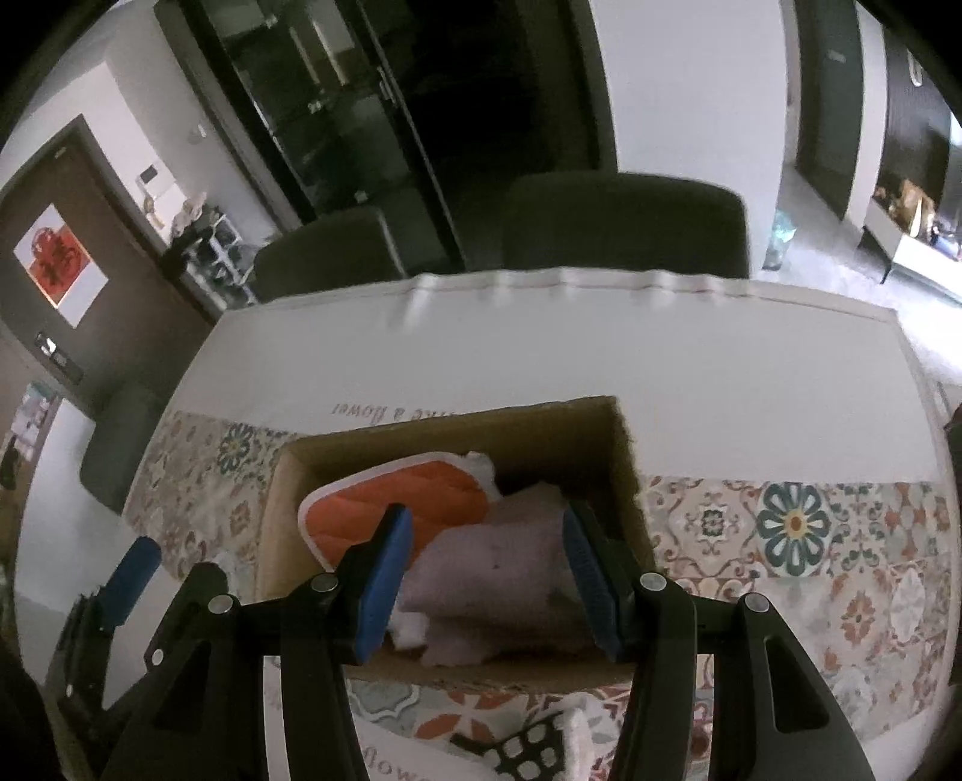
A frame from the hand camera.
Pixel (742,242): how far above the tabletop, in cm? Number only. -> 4.4
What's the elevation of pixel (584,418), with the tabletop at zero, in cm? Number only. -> 14.4
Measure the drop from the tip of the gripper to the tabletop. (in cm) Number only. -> 20.3
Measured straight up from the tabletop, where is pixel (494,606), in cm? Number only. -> 12.4
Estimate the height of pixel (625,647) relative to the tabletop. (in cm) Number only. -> 24.3
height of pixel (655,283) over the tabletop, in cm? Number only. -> 0.0
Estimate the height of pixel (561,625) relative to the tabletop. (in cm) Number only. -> 11.2
